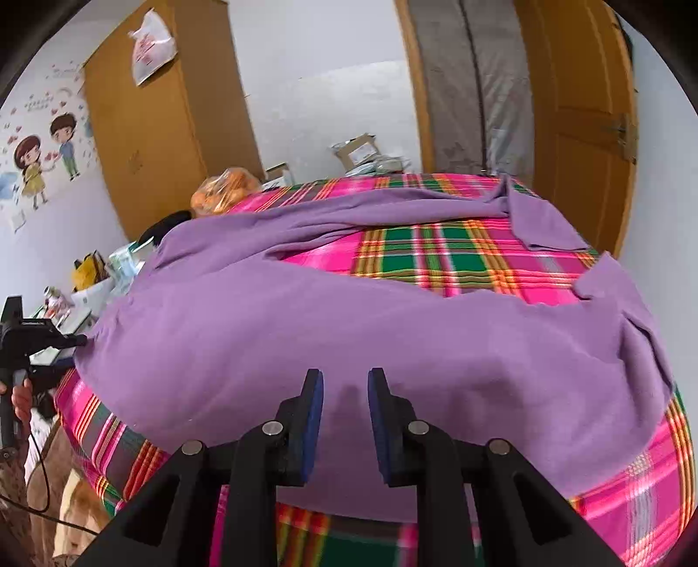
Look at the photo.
1. what is distance of the surface at (383, 118) to the camera
46.3 inches.
2. Quick one: depth of the surface at (327, 520)?
4.2 inches.
3. depth from camera for the plaid sheet seen at (441, 257)
11.0 inches.
4. Distance between the purple garment seen at (332, 323) and the plaid sheet seen at (441, 257) please
5.9 inches.
5. How far is the purple garment seen at (332, 323) from where the picture was taken?
8.3 inches.
